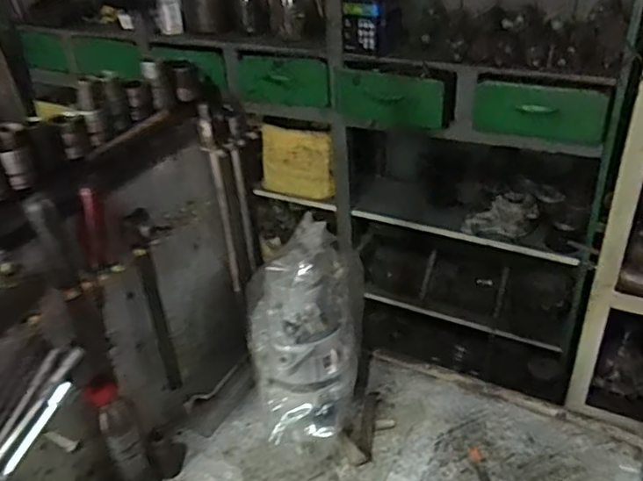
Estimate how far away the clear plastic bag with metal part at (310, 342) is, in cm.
72.9
